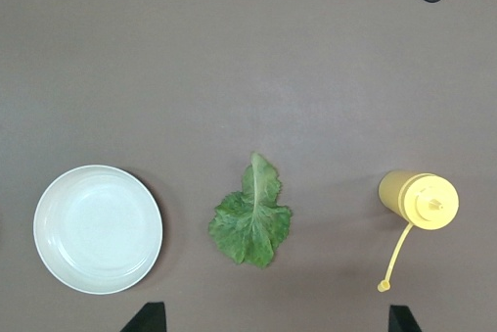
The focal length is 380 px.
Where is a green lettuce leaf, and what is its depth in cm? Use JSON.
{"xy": [249, 224], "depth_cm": 58.2}
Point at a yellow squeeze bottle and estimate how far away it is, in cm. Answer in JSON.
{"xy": [424, 199], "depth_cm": 41.7}
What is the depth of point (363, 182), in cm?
58.7
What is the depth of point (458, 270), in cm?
59.1
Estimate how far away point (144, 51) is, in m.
0.58
